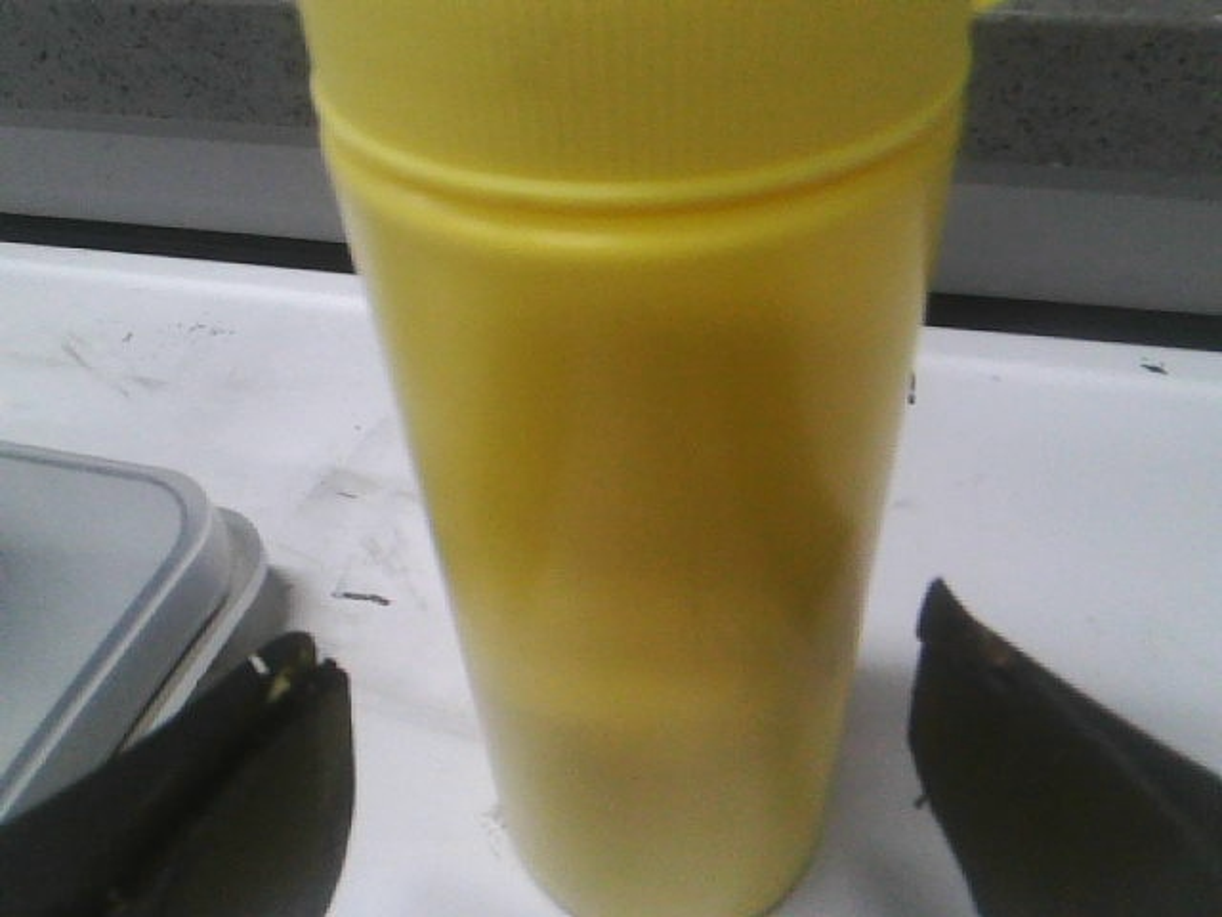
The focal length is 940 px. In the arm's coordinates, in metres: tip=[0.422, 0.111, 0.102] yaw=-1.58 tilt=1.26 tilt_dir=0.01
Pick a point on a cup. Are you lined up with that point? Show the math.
Cup: pixel (642, 220)
Where the gripper would land if lowered vertically: (629, 694)
Gap right in the picture: about 0.005 m
Gap up in the picture: about 0.000 m
Picture right, in the arm's axes = (cos(yaw), sin(yaw)) = (cos(-1.58), sin(-1.58)) = (-0.009, -1.000)
Picture up, in the arm's axes = (-sin(yaw), cos(yaw)) = (1.000, -0.009)
Move = gap right * picture right + gap up * picture up = 0.005 * (-0.009, -1.000) + 0.000 * (1.000, -0.009) = (0.000, -0.005) m
Target = tip + move = (0.422, 0.111) + (0.000, -0.005) = (0.422, 0.106) m
Length of the move = sqrt(0.000^2 + (-0.005)^2) = 0.005 m
Lined up (within 0.02 m)? 0.005 < 0.02, so yes
